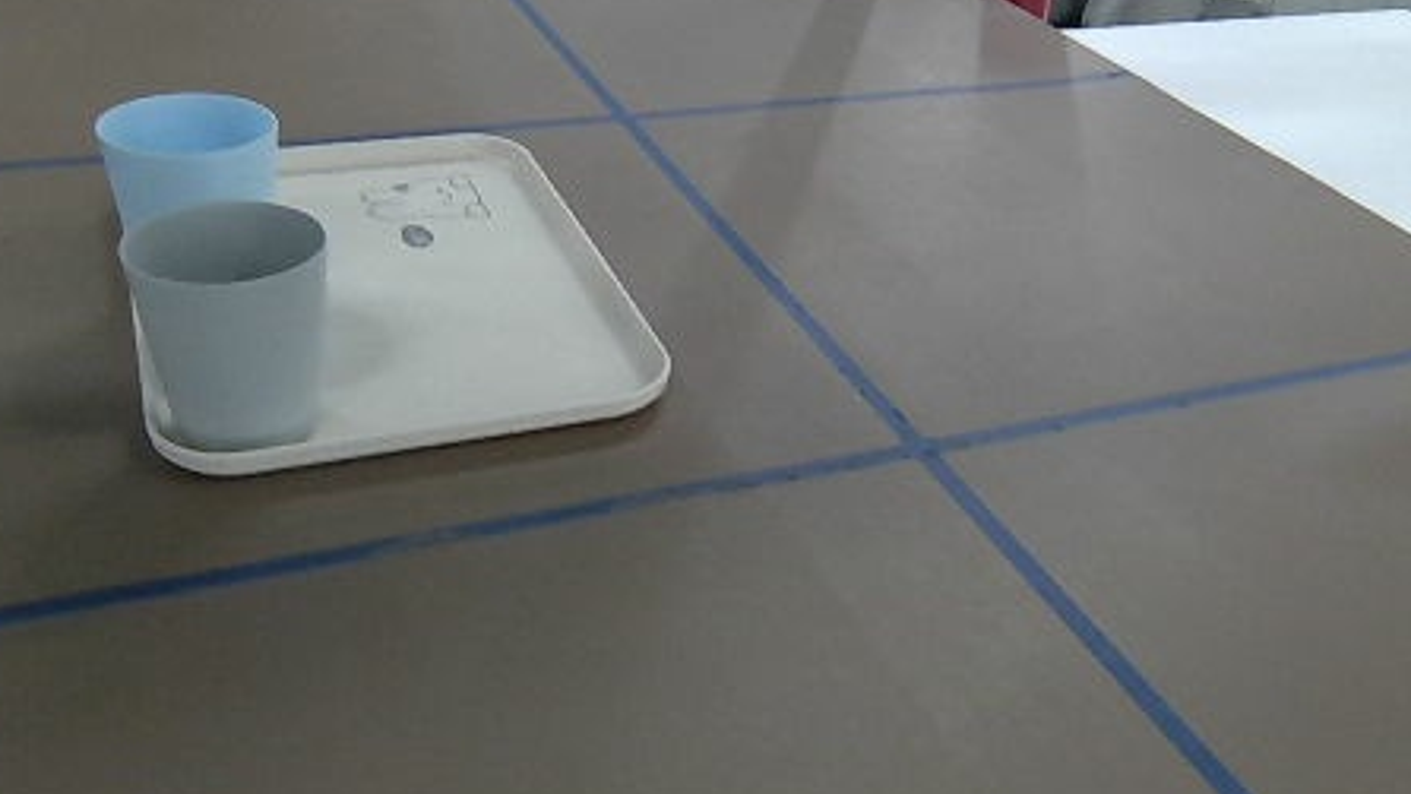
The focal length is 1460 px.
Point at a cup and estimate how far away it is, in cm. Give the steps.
Pixel: (267, 257)
Opposite edges: (221, 204), (221, 447)
Apparent span = 447 - 204 = 243 px
Actual span ≈ 9.9 cm
Depth = focal length · actual span / apparent span = 1460 · 9.9 / 243 = 59.5 cm
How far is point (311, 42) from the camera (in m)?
1.02
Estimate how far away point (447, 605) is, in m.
0.53
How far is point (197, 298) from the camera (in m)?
0.55
